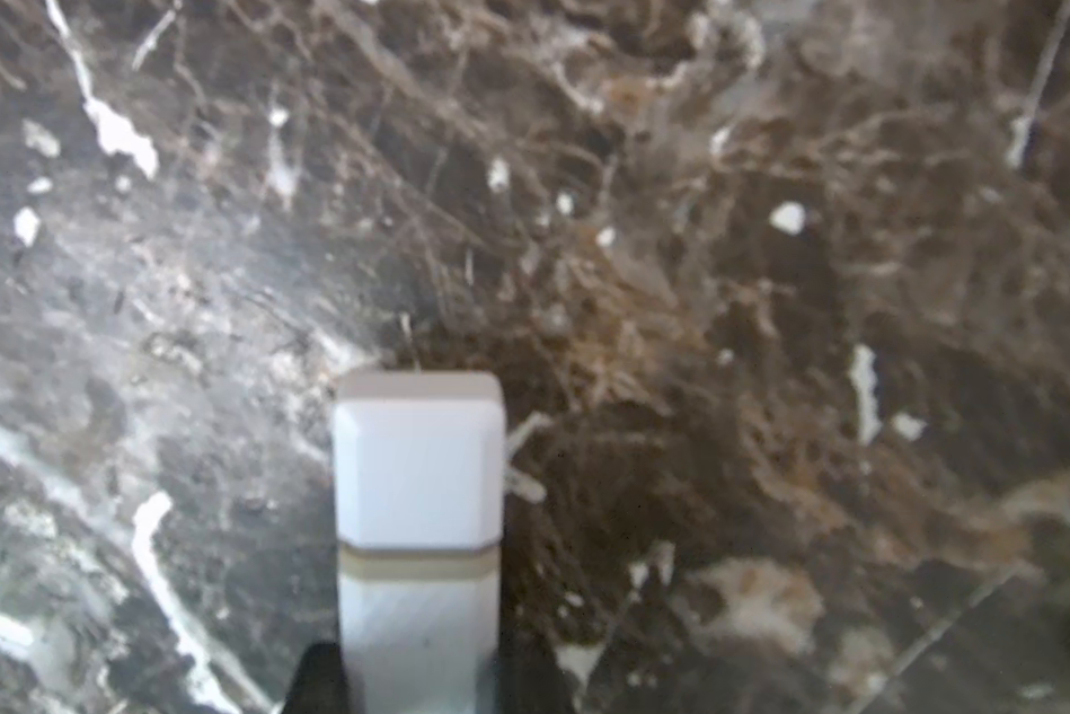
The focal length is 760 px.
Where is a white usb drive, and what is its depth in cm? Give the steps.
Pixel: (416, 510)
Edge pixels: (339, 594), (497, 594)
Apparent span = 497 − 339 = 158 px
Physical span ≈ 1.8 cm
Depth = focal length × physical span ÷ apparent span = 760 × 1.8 ÷ 158 = 8.7 cm
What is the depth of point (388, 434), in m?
0.08
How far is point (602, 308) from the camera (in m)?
0.09
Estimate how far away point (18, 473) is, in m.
0.10
